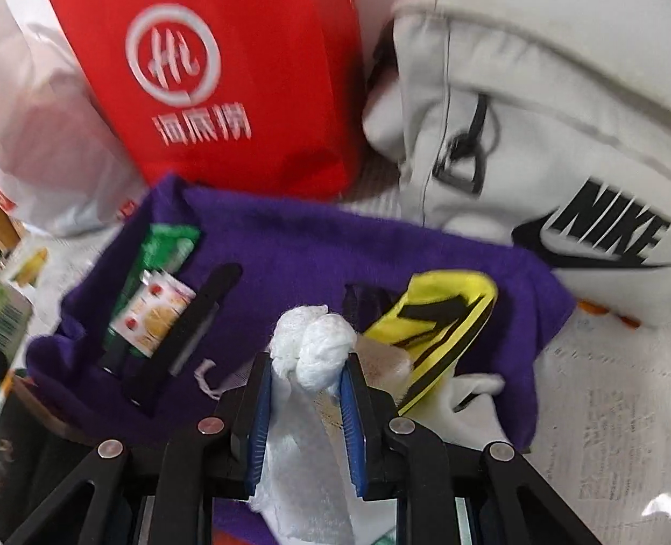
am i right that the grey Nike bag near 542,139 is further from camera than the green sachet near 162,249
No.
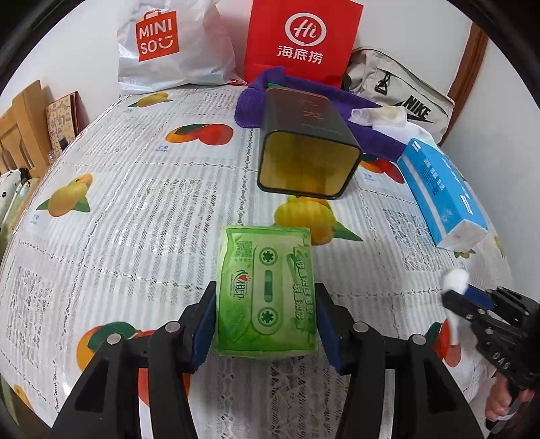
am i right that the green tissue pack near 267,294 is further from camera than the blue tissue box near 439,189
No.
